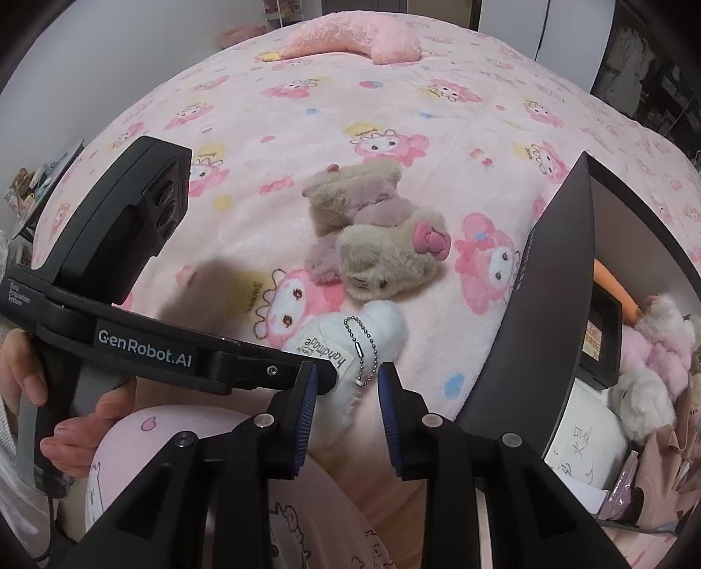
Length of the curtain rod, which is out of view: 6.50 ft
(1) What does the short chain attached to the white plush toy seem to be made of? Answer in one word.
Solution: Metal
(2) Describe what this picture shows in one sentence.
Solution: A person holds a black gripper device labelled GenRobot.AI over a bed with a pink cartoon-print cover, where small plush toys lie beside a black box holding more soft toys and other items.
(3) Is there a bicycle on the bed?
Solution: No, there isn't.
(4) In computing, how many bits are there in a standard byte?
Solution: Eight bits
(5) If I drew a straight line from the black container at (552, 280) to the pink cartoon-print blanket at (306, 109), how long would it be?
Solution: 33.3 centimetres
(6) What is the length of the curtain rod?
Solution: 6.50 ft
